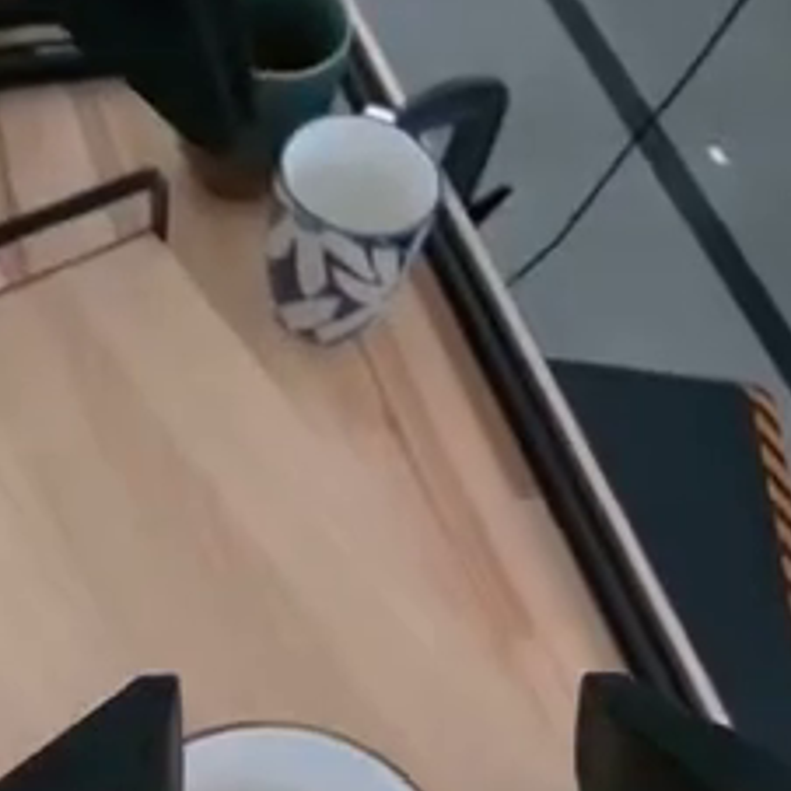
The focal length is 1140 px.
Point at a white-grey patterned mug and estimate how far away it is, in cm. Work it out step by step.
Location: (358, 183)
Edge pixels: (294, 133), (430, 233)
Span in the image = √((430 − 294)² + (233 − 133)²) = 169 px
True span ≈ 8.7 cm
Distance = focal length × true span ÷ span in the image = 1140 × 8.7 ÷ 169 = 58.7 cm
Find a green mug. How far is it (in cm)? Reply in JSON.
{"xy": [288, 1], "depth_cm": 64.3}
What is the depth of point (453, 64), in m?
2.11
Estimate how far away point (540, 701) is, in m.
0.57
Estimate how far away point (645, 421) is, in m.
1.70
